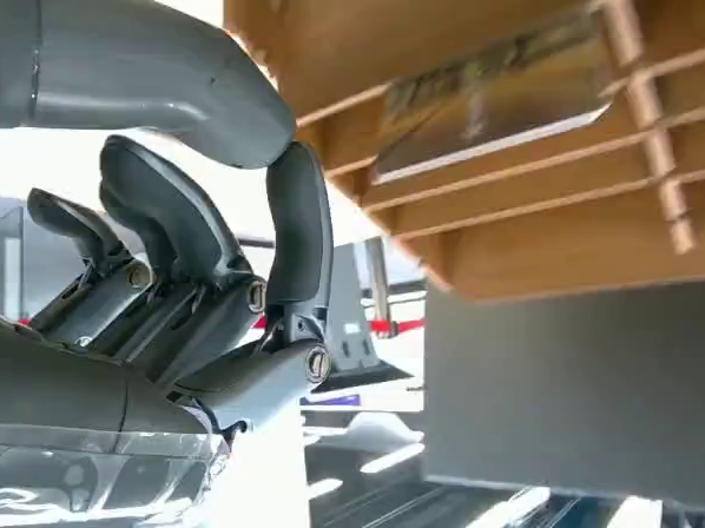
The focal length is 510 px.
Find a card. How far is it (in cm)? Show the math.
Pixel: (494, 97)
Endpoints: (381, 128), (604, 59)
Size in pixels = √((604 − 381)² + (128 − 59)²) = 233 px
Real size ≈ 5.4 cm
Depth = focal length × real size ÷ size in pixels = 510 × 5.4 ÷ 233 = 11.8 cm
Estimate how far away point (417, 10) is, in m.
0.15
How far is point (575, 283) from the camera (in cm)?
22.0
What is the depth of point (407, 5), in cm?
14.9
